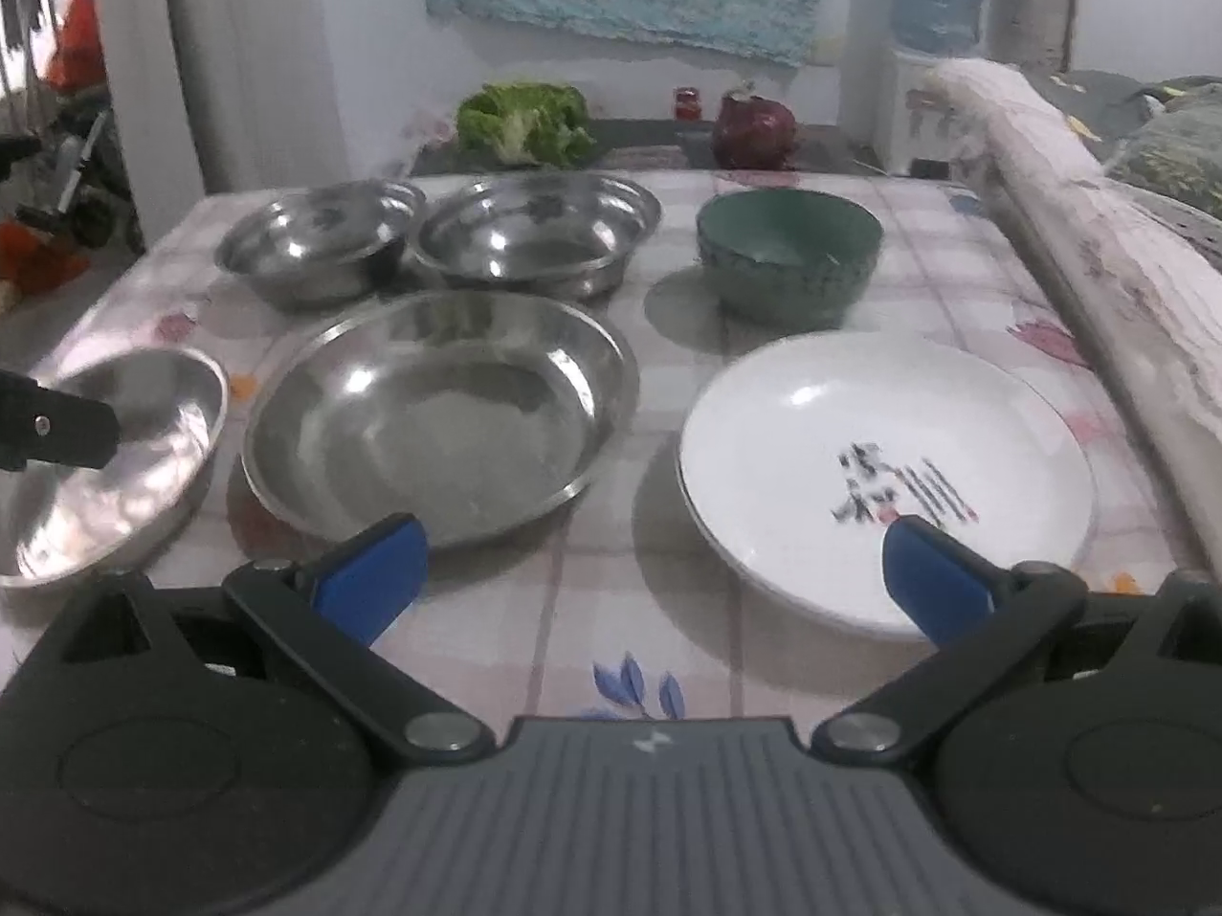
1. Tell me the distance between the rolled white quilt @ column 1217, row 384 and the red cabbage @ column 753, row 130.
approx. 54.8 centimetres
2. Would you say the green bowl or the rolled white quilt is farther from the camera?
the green bowl
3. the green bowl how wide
approx. 10.1 centimetres
